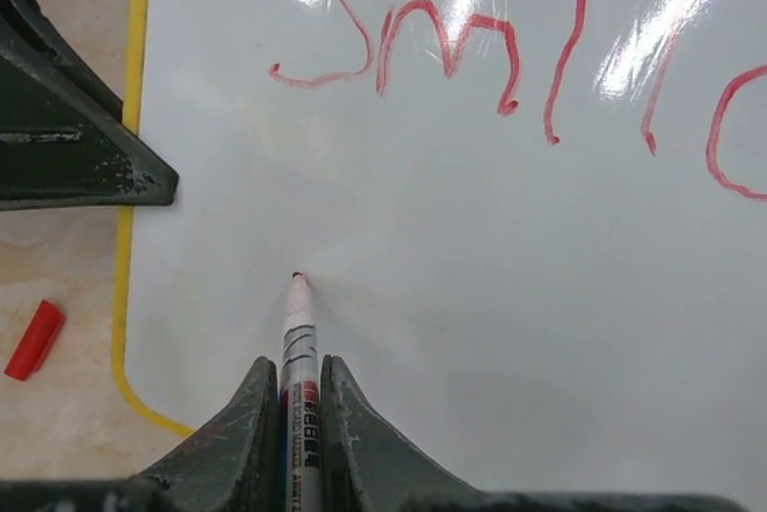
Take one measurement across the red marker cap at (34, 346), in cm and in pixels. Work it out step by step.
Actual span ≈ 4.3 cm
Edges: (17, 379), (57, 304)
Apparent span = √((57 − 17)² + (379 − 304)²) = 85 px
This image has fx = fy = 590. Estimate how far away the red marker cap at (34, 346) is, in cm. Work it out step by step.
Depth = focal length × actual span / apparent span = 590 × 4.3 / 85 = 29.8 cm
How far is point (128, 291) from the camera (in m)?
0.255
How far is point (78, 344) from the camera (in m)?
0.305
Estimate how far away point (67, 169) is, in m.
0.212
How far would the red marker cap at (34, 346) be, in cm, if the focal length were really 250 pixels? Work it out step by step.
Depth = focal length × actual span / apparent span = 250 × 4.3 / 85 = 12.6 cm
